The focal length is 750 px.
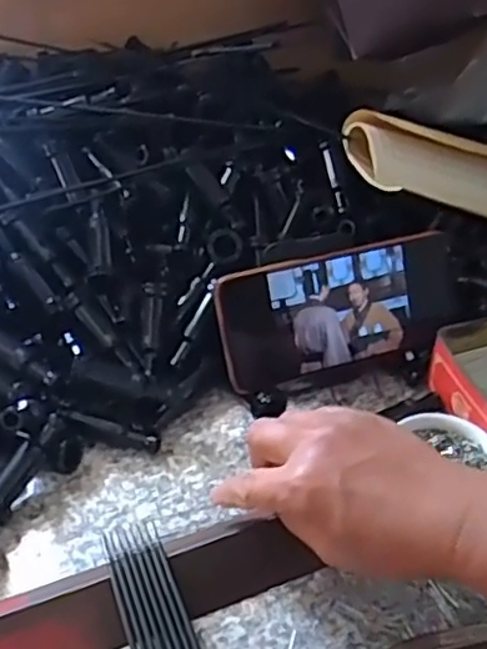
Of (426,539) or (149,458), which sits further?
(149,458)

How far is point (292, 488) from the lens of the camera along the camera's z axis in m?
0.35

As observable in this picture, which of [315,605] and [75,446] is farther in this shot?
[75,446]

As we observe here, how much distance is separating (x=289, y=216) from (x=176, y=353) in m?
0.14

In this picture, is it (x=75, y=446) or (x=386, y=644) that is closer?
(x=386, y=644)

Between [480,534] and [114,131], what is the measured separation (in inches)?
14.99

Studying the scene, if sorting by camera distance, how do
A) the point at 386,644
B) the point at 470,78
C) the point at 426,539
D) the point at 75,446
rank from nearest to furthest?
the point at 426,539 → the point at 386,644 → the point at 75,446 → the point at 470,78

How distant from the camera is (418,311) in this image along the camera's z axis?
51.5cm

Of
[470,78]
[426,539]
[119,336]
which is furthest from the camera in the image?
[470,78]

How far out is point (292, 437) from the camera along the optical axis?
369mm

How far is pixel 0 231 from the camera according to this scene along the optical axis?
0.52 meters

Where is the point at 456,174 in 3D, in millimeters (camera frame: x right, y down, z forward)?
(181, -128, 631)

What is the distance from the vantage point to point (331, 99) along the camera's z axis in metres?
0.69

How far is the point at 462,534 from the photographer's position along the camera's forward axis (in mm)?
327

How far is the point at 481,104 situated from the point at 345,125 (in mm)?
167

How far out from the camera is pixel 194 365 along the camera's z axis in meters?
0.52

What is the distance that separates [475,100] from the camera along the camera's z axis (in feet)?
2.19

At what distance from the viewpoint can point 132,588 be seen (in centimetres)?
37.6

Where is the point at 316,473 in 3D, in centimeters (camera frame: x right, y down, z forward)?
(3.4, 7.0, 34.7)

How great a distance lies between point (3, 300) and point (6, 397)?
67mm

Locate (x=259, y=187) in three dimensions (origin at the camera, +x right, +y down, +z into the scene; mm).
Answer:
(13, -103, 574)

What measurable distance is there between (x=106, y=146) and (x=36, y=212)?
6.9cm

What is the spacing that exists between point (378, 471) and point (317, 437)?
35 millimetres
